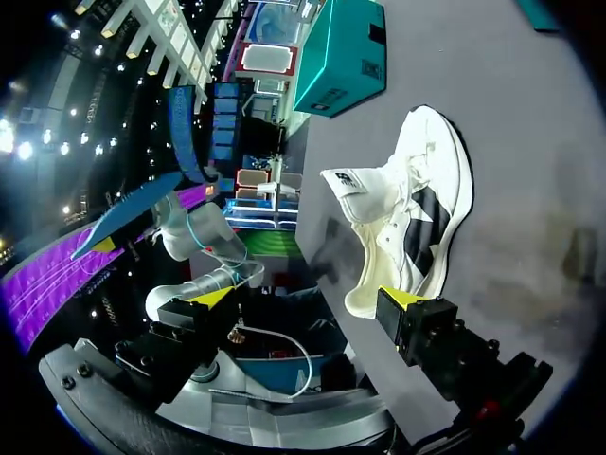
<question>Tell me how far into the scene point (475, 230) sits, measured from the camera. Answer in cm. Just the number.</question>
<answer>17.3</answer>
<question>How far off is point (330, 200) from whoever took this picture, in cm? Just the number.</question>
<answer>64.5</answer>
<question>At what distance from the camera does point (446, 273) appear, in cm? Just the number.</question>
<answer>21.1</answer>
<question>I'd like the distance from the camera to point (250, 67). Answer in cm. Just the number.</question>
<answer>569.7</answer>
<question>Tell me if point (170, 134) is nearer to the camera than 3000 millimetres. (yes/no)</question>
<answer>No.</answer>
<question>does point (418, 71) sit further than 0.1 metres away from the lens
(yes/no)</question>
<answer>Yes.</answer>
